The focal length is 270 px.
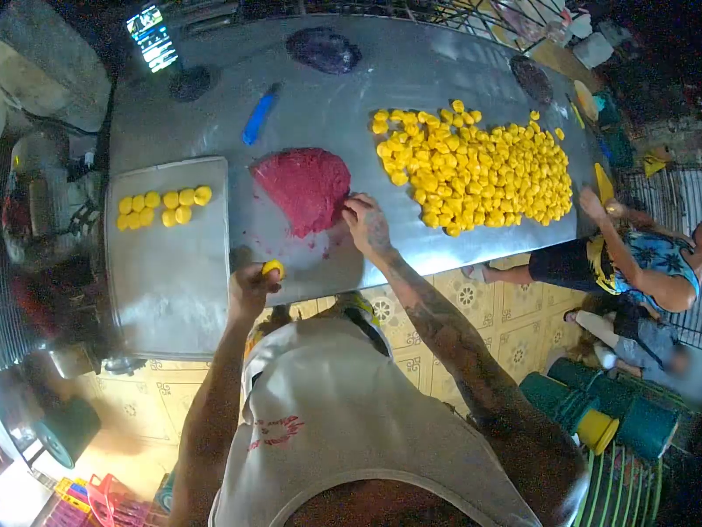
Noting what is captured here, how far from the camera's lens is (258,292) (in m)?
0.468

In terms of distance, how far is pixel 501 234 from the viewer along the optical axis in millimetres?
681

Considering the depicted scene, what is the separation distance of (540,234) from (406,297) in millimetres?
596

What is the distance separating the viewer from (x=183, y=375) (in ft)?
4.058

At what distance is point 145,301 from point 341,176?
54.1 cm

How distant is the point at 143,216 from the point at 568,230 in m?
1.300

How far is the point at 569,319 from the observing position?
163.8cm

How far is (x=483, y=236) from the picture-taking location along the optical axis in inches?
26.10

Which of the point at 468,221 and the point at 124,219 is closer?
the point at 124,219

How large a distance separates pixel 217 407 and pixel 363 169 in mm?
562

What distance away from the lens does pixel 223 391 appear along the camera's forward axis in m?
0.348

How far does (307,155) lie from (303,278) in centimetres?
27.8

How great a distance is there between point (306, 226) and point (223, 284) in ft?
0.730

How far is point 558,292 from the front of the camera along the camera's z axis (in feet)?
5.321

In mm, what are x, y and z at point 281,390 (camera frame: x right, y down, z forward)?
(-94, 177, 338)

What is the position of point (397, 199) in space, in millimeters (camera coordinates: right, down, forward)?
(111, -151, 617)

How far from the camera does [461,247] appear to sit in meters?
0.656

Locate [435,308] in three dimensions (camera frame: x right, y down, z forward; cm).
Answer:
(14.2, 7.5, 43.4)

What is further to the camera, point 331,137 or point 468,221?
point 468,221

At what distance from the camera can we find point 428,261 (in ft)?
2.143
